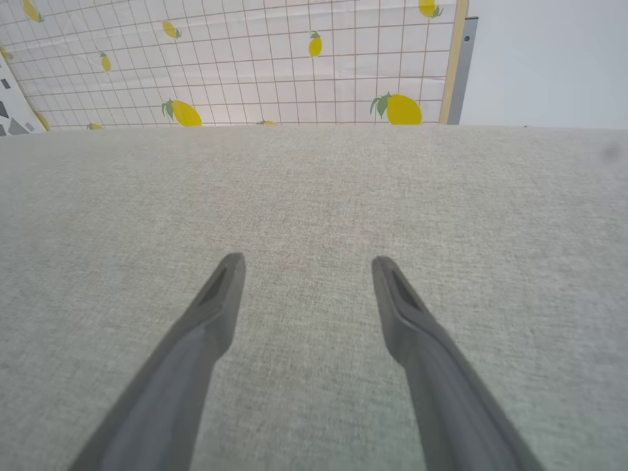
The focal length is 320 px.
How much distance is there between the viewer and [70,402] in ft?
0.399

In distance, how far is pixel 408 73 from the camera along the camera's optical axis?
71.7 cm

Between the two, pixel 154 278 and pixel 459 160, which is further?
pixel 459 160

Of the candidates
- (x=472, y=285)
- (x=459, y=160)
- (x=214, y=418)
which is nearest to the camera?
(x=214, y=418)

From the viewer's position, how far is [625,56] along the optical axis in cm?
72.0

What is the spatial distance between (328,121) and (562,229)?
0.715m

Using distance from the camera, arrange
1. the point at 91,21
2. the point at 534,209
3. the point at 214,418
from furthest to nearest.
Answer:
the point at 91,21
the point at 534,209
the point at 214,418

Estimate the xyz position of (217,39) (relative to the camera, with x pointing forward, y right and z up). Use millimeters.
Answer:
(750, -228, 467)

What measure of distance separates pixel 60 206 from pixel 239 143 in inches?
6.07

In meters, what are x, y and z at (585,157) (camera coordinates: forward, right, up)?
(0.240, 0.198, 0.057)

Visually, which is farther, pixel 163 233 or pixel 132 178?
pixel 132 178

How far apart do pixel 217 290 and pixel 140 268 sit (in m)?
0.108

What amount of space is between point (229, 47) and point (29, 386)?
81.7 centimetres

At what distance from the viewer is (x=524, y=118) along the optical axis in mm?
837

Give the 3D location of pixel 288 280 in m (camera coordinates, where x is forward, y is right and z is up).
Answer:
(0.161, -0.013, -0.022)

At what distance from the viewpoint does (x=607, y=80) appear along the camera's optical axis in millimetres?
760

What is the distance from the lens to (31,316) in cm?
15.4

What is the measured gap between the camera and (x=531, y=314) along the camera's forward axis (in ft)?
0.449

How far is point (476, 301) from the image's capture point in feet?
0.474

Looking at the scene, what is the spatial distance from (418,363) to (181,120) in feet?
3.238

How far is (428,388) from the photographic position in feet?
0.231

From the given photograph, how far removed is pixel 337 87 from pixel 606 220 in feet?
2.252

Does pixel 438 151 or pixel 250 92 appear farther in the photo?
pixel 250 92
